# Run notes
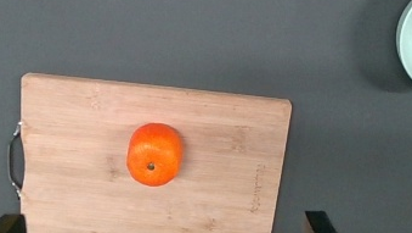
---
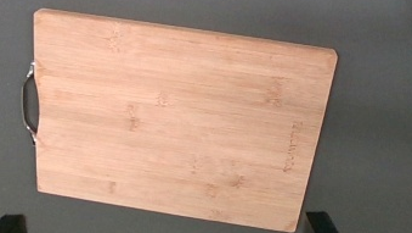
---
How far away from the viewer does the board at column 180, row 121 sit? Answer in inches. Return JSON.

{"value_in": 21.3}

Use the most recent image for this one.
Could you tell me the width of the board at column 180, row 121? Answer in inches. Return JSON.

{"value_in": 12.9}

